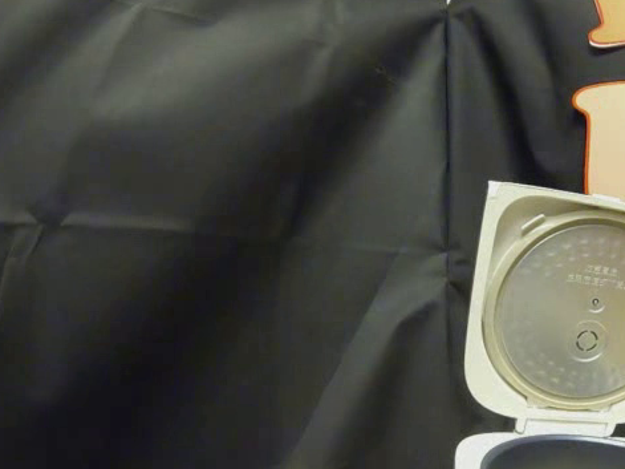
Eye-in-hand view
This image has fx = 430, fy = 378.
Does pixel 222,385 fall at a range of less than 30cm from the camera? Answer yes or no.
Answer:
No
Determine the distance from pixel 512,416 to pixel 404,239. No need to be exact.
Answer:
Around 46cm
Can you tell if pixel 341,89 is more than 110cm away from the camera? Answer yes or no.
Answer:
No
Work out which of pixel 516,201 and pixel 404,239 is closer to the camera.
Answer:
Pixel 516,201
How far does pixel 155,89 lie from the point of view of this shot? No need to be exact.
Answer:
Around 57cm
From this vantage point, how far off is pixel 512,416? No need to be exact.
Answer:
Around 35cm
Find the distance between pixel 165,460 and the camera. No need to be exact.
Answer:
Around 52cm
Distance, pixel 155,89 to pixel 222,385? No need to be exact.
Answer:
Around 50cm
